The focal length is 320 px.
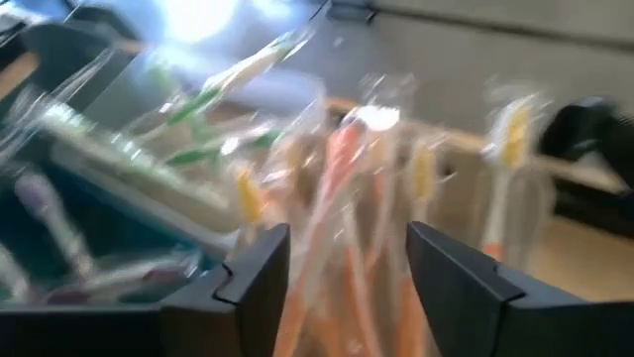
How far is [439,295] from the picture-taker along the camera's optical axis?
0.083 metres

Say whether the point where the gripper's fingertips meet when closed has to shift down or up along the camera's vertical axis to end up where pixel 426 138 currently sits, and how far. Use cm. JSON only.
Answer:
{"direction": "up", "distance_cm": 3.7}

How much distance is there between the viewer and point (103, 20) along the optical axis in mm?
415

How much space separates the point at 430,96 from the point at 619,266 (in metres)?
1.269

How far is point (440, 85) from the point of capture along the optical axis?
137.8 cm

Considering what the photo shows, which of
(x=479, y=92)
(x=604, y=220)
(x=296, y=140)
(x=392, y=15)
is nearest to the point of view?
(x=296, y=140)

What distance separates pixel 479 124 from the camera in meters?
1.248

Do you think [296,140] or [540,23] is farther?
[540,23]

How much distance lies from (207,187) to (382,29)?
1.639 m

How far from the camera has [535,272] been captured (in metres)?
0.192

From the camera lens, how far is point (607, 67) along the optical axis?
126.1cm

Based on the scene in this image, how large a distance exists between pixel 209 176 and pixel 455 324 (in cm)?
20.0

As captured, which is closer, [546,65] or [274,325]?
[274,325]

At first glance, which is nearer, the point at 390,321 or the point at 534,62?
the point at 390,321

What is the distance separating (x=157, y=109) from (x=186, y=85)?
0.103 ft

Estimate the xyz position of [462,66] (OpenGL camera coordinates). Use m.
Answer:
(0.611, 0.490, -1.405)

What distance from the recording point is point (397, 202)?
14.0 cm

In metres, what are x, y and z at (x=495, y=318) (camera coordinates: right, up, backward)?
(0.033, -0.027, -0.061)

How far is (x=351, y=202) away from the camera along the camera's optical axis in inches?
5.56

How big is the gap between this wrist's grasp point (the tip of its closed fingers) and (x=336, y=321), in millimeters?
52

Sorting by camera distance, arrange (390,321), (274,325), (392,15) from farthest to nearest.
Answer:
(392,15) > (390,321) > (274,325)

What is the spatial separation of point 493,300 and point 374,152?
0.092m

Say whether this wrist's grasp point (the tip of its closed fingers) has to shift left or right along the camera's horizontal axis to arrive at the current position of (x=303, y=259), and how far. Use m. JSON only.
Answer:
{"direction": "left", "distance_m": 0.019}

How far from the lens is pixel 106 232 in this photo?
0.212 meters

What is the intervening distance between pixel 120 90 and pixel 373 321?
0.882 ft

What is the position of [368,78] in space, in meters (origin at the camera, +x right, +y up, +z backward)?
(0.206, 0.459, -1.479)

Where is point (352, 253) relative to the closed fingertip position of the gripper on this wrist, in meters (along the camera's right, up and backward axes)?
(0.002, -0.014, -0.030)
